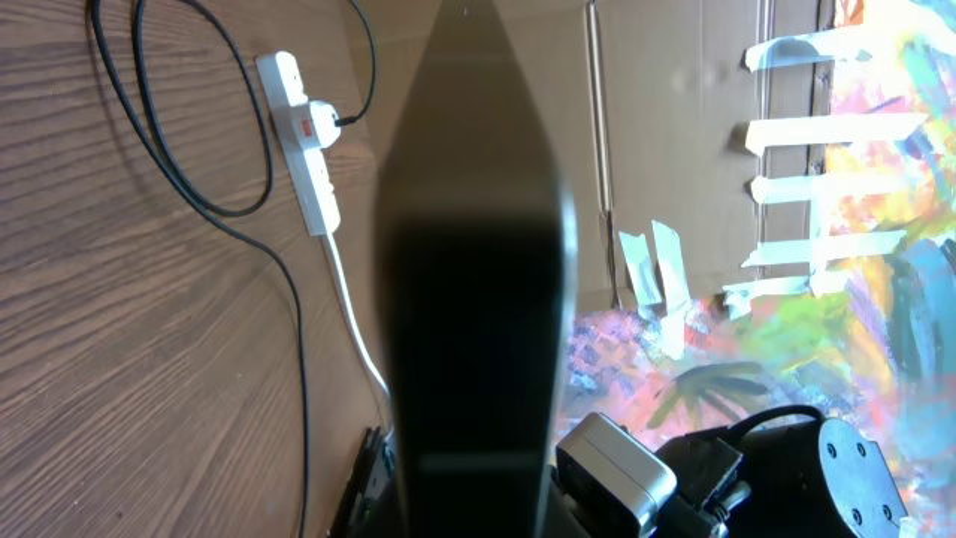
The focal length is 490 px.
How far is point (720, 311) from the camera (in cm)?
107.6
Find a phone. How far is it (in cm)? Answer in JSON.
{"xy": [478, 301], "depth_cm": 4.7}
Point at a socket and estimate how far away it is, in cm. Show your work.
Position in the image: (309, 150)
Edge pixels: (285, 52), (338, 227)
Size in pixels = √((338 − 285)² + (227 − 52)²) = 183 px
True size ≈ 20.6 cm
Distance from the camera = focal length × true size ÷ size in pixels = 490 × 20.6 ÷ 183 = 55.2 cm
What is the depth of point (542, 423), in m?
0.06
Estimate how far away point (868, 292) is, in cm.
105.2
